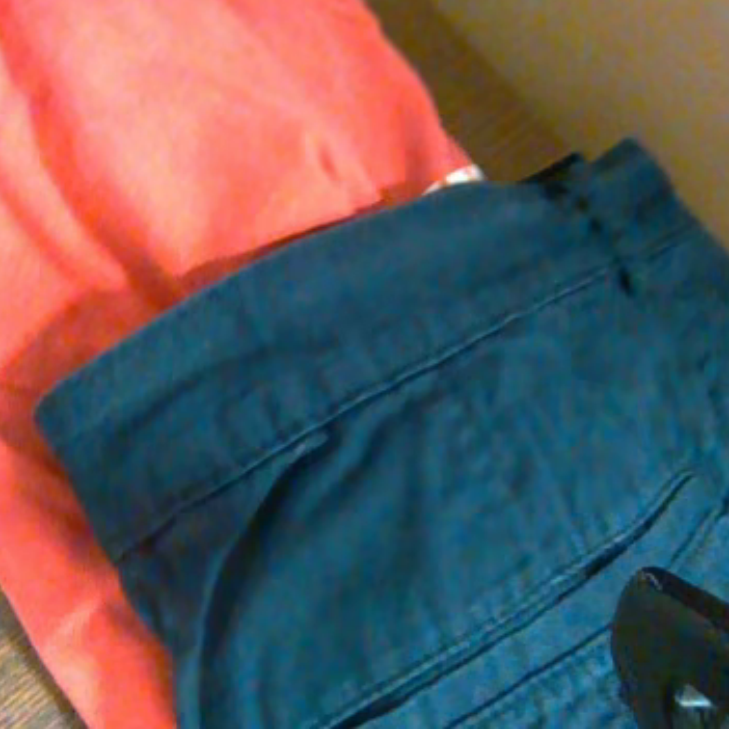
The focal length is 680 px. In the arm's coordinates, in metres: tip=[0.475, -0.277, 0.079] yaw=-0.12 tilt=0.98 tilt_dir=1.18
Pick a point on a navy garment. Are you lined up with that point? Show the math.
Navy garment: at (474, 414)
Where the gripper would land if lowered vertically: (210, 633)
Gap right in the image ≈ 0.054 m
Gap up in the image ≈ 0.048 m
Image right, in the arm's axes = (cos(yaw), sin(yaw)) = (cos(-0.12), sin(-0.12)) = (0.993, -0.120)
Image up, in the arm's axes = (-sin(yaw), cos(yaw)) = (0.120, 0.993)
Move = gap right × image right + gap up × image up = 0.054 × (0.993, -0.120) + 0.048 × (0.120, 0.993) = (0.059, 0.041) m
Target = tip + move = (0.475, -0.277) + (0.059, 0.041) = (0.534, -0.236) m
Length of the move = √(0.059² + 0.041²) = 0.072 m
Lined up (within 0.02 m)? 0.072 ≥ 0.02, so no
